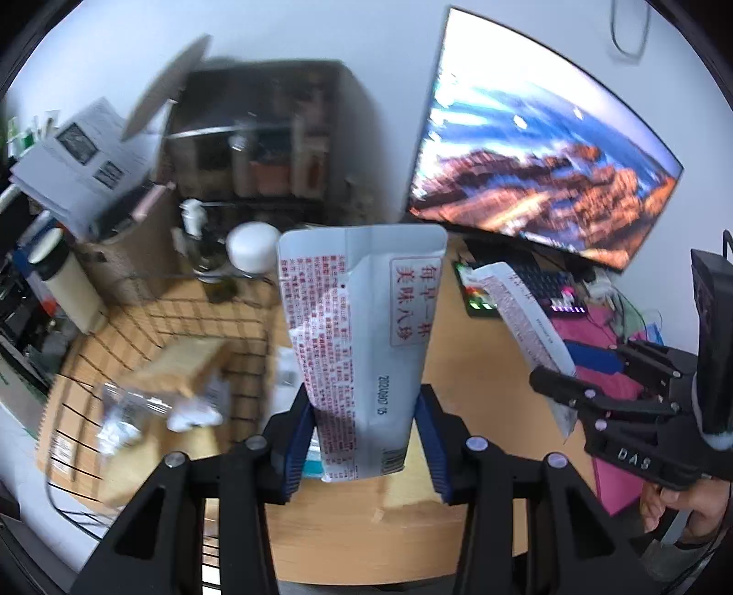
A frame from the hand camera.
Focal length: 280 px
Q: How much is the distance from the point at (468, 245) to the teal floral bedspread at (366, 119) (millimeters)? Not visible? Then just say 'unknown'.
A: unknown
Q: Work out how far the wrapped bread slice at (183, 371) is from the camera's viewpoint. Give it in millimeters. Not visible? Then just say 'unknown'.
A: roughly 229 mm
Q: Give a pixel on a white snack packet, and its distance along the optical axis in millimeters. Not visible? Then just say 'unknown'.
A: (362, 330), 88 mm
Q: Say the depth of the point at (205, 100). Give it in millimeters.
A: roughly 268 mm
